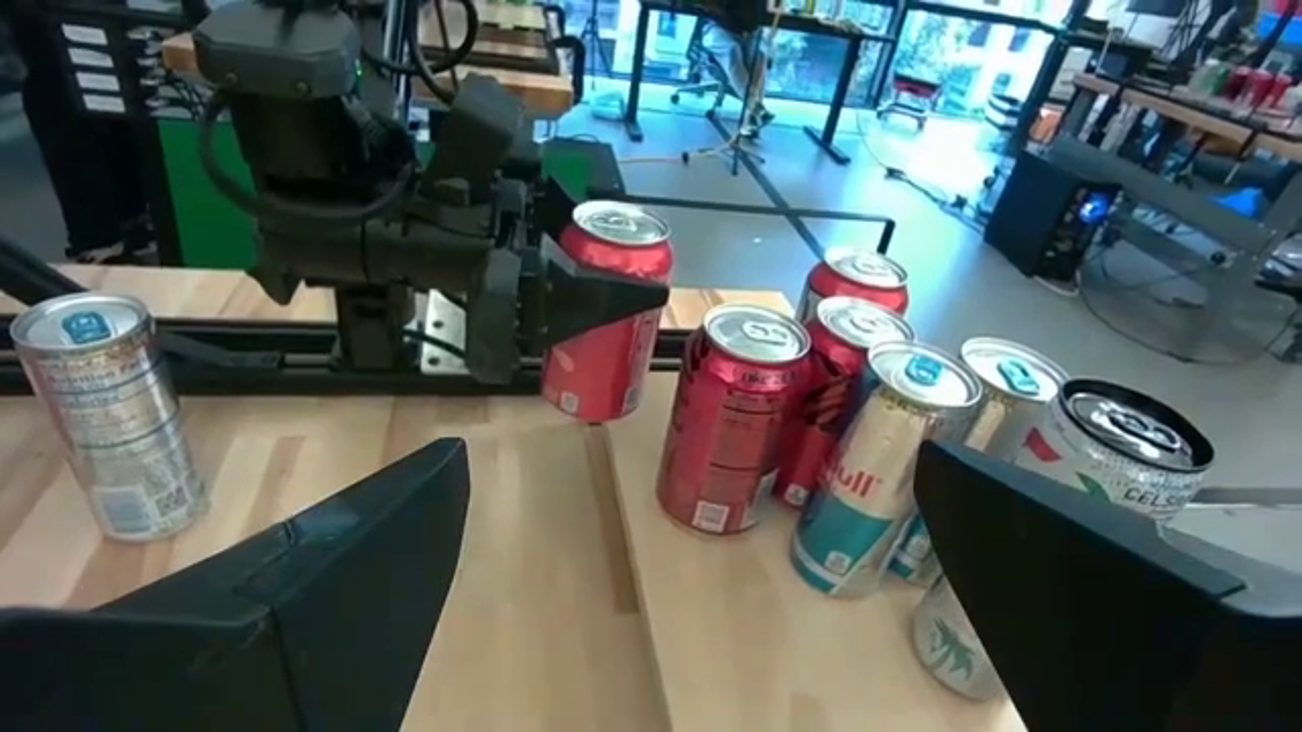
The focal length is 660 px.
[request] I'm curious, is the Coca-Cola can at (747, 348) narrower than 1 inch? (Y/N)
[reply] N.
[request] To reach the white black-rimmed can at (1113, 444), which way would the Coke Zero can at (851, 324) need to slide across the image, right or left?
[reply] right
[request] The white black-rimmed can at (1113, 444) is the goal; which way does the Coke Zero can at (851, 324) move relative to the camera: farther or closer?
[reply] closer
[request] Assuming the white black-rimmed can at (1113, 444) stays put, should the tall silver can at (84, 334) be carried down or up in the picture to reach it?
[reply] down
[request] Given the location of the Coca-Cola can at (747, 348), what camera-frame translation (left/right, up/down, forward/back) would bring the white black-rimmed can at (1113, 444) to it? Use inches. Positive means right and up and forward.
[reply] -4.7, 1.4, 3.1
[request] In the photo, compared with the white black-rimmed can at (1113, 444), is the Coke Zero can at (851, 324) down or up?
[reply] up
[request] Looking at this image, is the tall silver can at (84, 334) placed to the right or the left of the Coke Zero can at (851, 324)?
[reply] left
